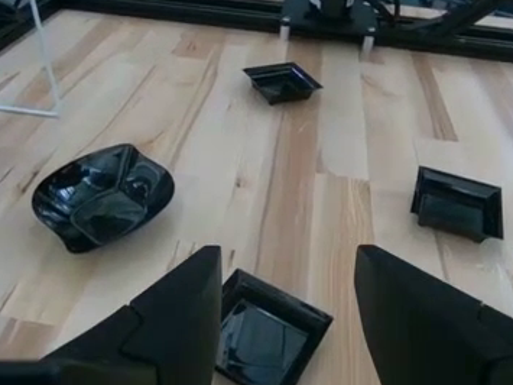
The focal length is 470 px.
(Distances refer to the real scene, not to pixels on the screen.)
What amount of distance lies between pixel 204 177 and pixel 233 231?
63mm

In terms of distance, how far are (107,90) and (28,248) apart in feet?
0.709

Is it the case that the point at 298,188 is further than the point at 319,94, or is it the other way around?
the point at 319,94

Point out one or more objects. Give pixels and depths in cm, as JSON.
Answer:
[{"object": "square plate", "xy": [267, 336], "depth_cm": 25.0}]

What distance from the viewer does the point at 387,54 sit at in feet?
1.910

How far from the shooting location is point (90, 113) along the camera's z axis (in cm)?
42.6

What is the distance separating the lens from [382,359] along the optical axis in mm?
91

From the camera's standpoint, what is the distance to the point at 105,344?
0.062 m

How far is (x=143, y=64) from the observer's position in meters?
0.513

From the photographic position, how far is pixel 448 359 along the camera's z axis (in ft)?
0.222

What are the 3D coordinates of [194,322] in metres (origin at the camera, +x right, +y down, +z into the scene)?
(-0.010, 0.021, 0.075)

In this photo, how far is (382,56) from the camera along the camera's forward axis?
0.577 meters

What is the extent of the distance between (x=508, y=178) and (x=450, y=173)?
0.064 m

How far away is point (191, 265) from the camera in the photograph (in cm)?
9.3

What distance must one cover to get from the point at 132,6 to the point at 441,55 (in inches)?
16.10

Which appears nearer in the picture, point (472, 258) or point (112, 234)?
point (112, 234)

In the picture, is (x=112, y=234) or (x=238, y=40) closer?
(x=112, y=234)

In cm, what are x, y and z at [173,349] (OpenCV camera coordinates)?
(-1.1, 2.1, 6.4)
